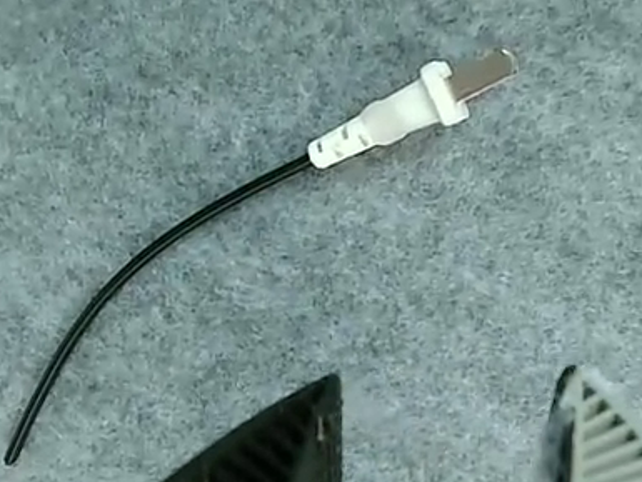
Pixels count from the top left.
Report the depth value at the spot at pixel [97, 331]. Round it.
The spot at pixel [97, 331] appears at a camera distance of 21 centimeters.
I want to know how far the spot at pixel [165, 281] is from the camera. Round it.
The range from the camera to the spot at pixel [165, 281] is 20 centimeters.
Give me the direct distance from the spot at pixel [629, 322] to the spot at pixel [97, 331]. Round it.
The real-world distance between the spot at pixel [629, 322] and the spot at pixel [97, 331] is approximately 14 centimeters.
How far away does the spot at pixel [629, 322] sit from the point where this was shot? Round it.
The spot at pixel [629, 322] has a depth from the camera of 18 centimeters.
